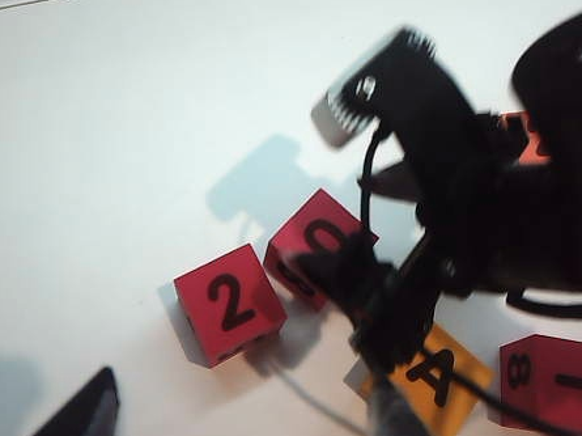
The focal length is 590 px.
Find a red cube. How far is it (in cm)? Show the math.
Position in the image: (232, 305)
Edge pixels: (191, 323), (270, 284)
Apparent span = sqrt((270 - 191)^2 + (323 - 284)^2) = 88 px
Real span: about 5.0 cm
Distance = focal length * real span / apparent span = 590 * 5.0 / 88 = 33.5 cm
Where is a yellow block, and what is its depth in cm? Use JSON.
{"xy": [417, 380], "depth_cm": 34.1}
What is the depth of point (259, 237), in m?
0.418
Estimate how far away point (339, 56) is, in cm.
49.7
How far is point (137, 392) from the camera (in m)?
0.364
